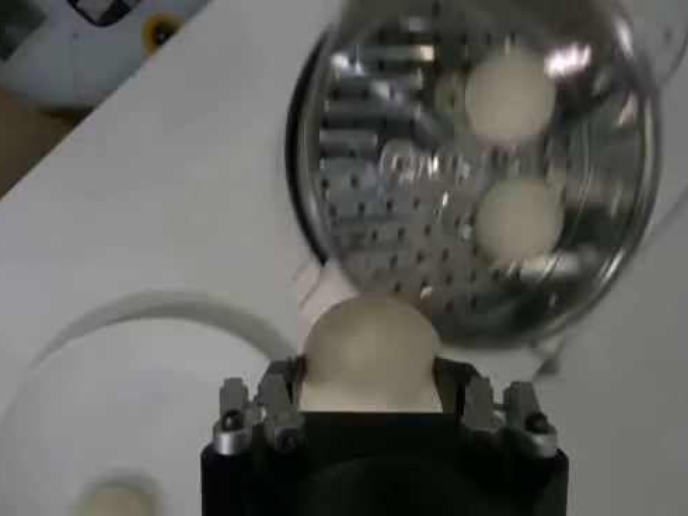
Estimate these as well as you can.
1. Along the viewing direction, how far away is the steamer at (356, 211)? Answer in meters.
0.385 m
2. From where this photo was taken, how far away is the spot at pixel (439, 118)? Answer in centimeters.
39.7 cm
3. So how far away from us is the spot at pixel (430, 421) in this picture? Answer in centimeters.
15.7 cm
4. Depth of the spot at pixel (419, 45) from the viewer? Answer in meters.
0.381 m
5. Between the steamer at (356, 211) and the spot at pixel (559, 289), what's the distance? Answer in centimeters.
18.9 cm
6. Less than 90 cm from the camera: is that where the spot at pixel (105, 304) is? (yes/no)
Yes
